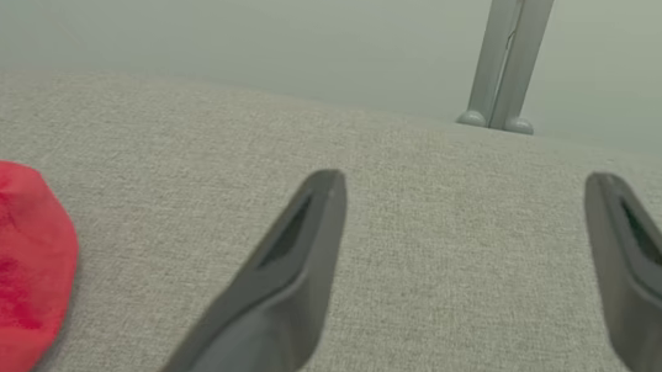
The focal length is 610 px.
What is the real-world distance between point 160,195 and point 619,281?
285 millimetres

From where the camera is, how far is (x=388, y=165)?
383 millimetres

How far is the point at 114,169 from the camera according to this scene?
1.159 ft

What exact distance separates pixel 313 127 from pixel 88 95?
15.2 cm

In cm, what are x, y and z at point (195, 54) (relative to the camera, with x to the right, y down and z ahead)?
(-16.4, -16.3, 78.1)

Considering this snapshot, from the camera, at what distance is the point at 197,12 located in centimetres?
75.3

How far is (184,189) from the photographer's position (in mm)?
340

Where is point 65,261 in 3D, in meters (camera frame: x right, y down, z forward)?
(-0.104, 0.030, 0.266)

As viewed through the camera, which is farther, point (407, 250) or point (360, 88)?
point (360, 88)

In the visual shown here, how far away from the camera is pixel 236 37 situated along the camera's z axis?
76.3 centimetres

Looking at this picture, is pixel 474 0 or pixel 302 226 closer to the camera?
pixel 302 226

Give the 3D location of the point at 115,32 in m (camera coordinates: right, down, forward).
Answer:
(-0.255, -0.186, 0.775)

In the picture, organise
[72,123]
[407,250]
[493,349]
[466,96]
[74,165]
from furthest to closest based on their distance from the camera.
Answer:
[466,96], [72,123], [74,165], [407,250], [493,349]

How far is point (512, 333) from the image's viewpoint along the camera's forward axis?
264 mm

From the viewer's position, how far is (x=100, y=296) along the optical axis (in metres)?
0.272

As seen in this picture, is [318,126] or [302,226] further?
[318,126]

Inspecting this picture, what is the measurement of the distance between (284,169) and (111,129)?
111 millimetres

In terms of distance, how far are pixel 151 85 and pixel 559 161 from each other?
0.302 metres

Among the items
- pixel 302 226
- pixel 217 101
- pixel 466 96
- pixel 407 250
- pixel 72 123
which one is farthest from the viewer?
pixel 466 96

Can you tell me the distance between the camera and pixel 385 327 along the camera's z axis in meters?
0.265

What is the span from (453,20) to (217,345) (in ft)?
2.311

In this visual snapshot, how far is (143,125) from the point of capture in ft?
1.311

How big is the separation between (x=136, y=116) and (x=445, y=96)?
1.518 ft
